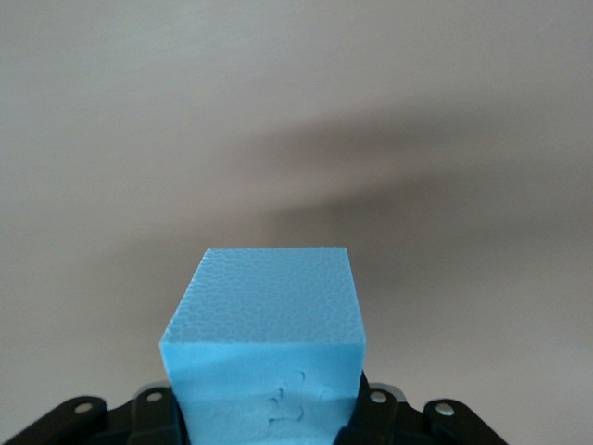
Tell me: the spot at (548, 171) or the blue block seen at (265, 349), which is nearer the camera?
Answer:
blue block seen at (265, 349)
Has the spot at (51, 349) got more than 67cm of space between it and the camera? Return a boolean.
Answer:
false
